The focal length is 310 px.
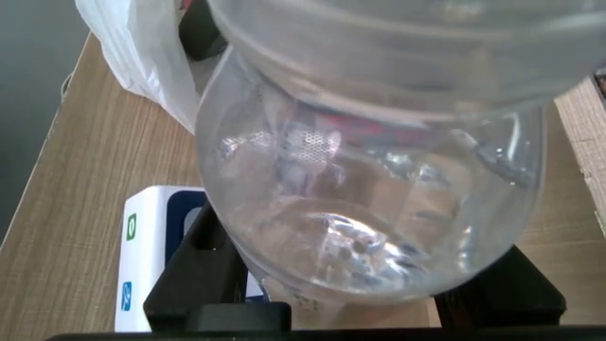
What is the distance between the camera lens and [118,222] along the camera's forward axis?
252 mm

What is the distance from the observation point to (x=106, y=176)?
25.9 cm

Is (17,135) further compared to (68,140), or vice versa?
(17,135)

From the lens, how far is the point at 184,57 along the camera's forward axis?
30.3 cm

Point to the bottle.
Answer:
(379, 170)

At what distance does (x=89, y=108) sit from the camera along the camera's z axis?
0.880 feet

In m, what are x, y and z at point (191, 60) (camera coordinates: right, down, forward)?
(-0.115, -0.114, 0.323)

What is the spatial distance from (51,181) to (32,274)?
0.07 meters

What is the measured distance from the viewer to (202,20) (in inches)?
11.40

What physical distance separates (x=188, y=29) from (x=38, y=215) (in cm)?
20.5

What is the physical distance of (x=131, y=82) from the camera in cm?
28.1

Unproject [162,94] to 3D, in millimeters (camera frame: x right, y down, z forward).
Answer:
(-103, -55, 229)

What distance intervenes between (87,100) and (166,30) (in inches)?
3.66

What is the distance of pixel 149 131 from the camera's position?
0.29 meters

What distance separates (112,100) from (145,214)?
0.414ft

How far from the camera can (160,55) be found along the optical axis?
0.27 metres

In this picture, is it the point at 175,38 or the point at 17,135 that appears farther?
the point at 17,135

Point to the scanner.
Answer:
[151,256]

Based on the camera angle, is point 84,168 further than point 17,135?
No
